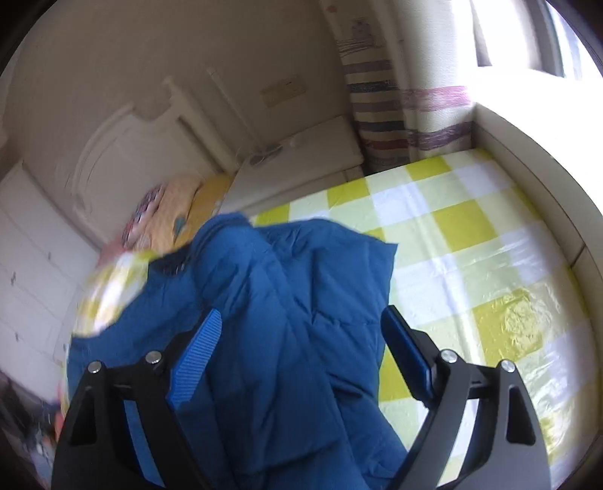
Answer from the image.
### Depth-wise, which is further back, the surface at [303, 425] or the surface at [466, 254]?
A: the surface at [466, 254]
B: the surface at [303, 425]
A

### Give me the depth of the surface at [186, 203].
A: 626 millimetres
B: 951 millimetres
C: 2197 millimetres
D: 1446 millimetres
B

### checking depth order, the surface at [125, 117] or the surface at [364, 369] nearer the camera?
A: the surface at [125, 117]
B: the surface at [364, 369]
B

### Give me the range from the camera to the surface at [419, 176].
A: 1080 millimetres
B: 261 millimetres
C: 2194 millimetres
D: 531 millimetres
B

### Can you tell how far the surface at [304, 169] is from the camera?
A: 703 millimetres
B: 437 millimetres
A

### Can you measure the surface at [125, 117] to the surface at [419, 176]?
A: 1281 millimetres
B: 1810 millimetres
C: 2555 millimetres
A

